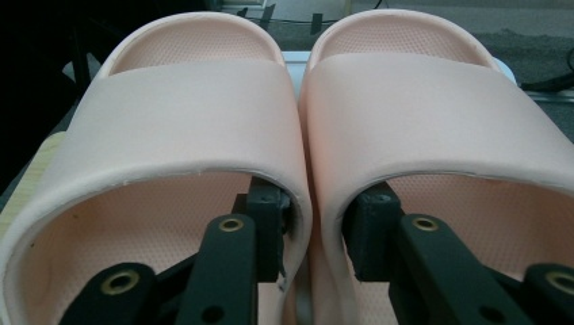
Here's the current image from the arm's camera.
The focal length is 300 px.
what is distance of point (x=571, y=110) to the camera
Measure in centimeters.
About 134.3 cm.
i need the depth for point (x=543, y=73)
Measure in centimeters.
About 156.7 cm.
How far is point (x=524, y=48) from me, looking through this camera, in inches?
About 65.2 in.
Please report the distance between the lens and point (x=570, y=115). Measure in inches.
About 52.5 in.
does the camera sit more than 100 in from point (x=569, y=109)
Nope.
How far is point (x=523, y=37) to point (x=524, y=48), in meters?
About 0.090 m.
